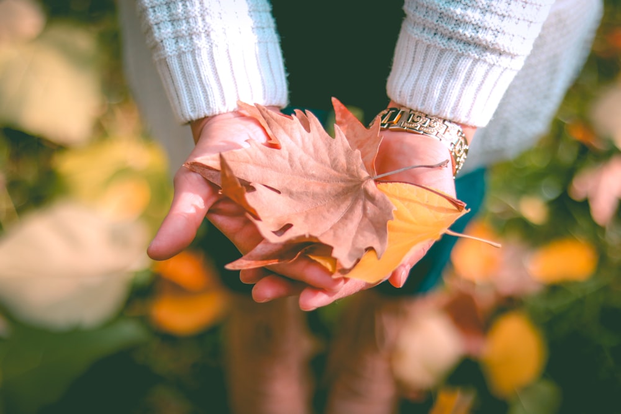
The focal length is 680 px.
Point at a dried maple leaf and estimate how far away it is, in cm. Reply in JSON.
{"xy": [308, 187], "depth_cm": 43.0}
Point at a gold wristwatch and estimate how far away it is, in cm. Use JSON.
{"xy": [428, 130], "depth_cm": 47.0}
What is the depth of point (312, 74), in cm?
55.2
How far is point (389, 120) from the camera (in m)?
0.48
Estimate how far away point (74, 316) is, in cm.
68.0
